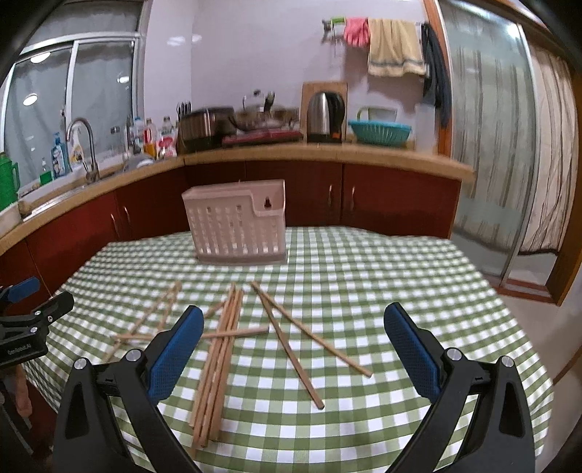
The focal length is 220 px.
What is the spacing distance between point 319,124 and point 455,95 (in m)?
0.973

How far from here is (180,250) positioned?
1.596ft

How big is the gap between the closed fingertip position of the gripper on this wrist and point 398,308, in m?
0.059

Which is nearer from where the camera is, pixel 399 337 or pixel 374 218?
pixel 399 337

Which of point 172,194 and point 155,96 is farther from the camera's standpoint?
point 155,96

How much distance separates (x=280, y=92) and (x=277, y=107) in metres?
0.401

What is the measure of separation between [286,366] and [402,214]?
0.574 meters

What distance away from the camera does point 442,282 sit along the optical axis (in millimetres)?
346

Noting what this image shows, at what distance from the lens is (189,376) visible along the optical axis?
0.212 m

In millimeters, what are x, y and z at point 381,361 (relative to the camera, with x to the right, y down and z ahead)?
(106, 140, 227)

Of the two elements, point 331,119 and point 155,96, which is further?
point 155,96

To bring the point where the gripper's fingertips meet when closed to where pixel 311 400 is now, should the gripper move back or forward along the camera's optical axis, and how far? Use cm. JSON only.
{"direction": "forward", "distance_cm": 6.3}

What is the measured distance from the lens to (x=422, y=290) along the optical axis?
33.2 cm

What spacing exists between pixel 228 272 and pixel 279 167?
45.8cm

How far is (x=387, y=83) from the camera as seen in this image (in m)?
0.848

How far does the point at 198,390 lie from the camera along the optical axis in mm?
191

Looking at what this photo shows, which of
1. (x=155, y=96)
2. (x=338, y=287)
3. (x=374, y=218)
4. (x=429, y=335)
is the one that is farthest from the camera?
(x=155, y=96)

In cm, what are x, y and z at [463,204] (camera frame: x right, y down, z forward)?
(112.1, -26.7, 113.1)

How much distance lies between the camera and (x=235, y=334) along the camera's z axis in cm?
27.3

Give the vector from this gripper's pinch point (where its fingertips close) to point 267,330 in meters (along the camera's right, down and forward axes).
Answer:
(-0.035, 0.078, 0.155)

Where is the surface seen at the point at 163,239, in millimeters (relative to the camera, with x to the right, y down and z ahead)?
(-364, -17, 551)

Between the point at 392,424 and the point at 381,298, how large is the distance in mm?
203

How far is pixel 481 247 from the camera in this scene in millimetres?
1163

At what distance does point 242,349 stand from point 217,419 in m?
0.101

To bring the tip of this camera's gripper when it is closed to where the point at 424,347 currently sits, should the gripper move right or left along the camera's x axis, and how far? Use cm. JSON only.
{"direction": "right", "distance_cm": 5.2}

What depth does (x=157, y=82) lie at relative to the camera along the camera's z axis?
40.59 inches

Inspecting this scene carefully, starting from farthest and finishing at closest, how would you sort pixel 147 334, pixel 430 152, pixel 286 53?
pixel 286 53 → pixel 430 152 → pixel 147 334
